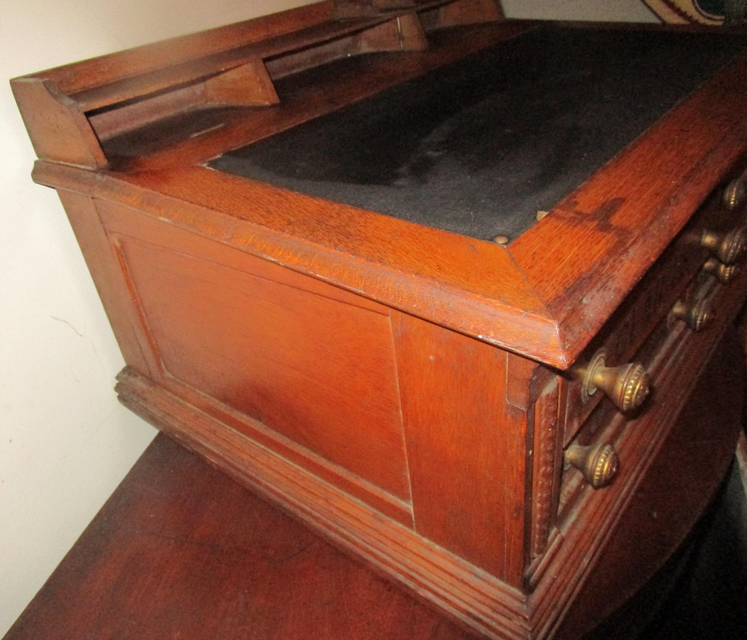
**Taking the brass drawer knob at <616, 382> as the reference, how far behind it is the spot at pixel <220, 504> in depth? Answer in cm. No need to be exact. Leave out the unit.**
18

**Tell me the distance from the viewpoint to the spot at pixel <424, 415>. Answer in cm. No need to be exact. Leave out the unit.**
54

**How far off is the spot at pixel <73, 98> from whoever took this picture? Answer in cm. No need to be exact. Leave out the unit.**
62

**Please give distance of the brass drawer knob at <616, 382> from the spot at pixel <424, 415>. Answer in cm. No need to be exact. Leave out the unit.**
11

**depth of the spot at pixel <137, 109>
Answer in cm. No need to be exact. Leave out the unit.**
73

